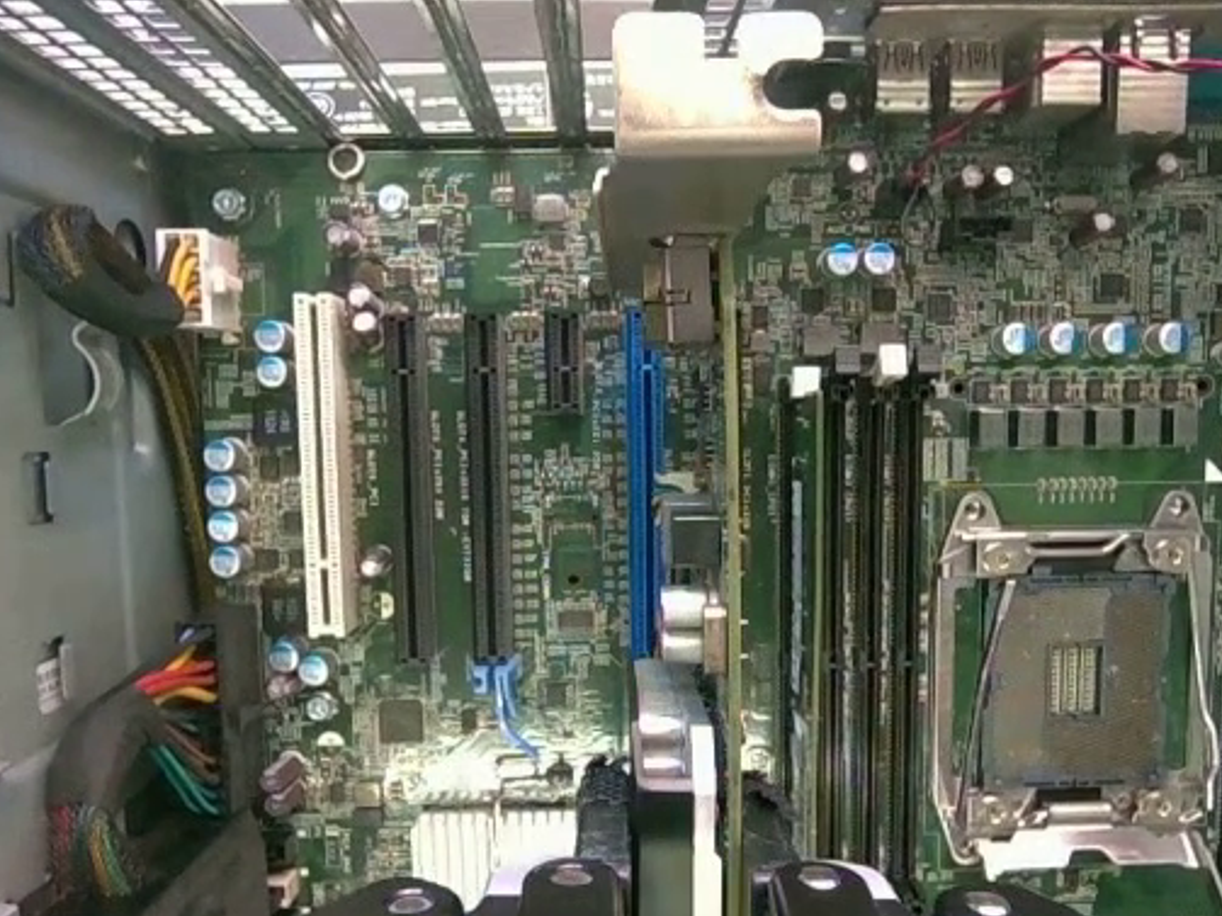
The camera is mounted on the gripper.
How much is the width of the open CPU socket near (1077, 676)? 7.5cm
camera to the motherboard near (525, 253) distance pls 24.7cm
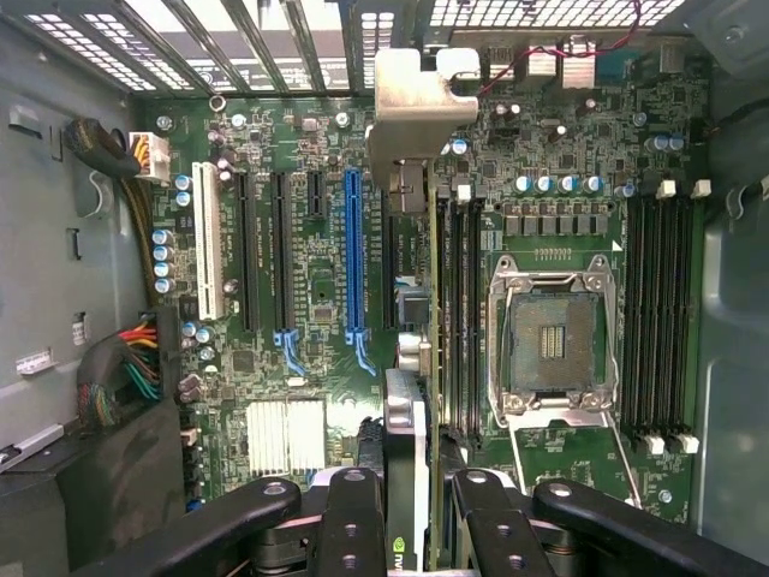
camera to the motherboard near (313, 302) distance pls 27.6cm
